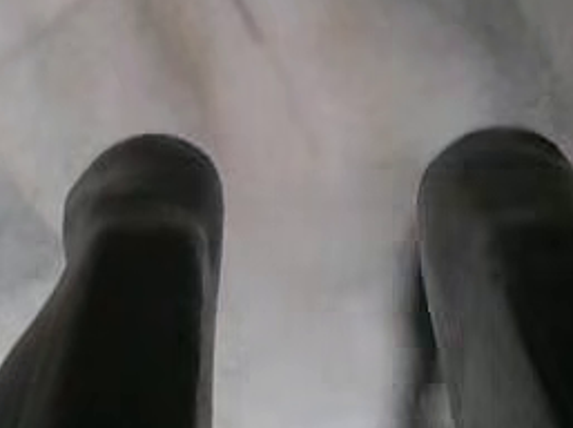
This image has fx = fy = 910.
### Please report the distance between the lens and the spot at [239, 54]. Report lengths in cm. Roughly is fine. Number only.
60

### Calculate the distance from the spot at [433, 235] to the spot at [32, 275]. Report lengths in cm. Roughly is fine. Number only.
56

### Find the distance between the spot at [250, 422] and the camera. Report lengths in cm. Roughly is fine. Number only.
64

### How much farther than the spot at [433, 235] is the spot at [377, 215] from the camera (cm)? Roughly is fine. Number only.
52

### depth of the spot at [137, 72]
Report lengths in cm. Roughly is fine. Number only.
60

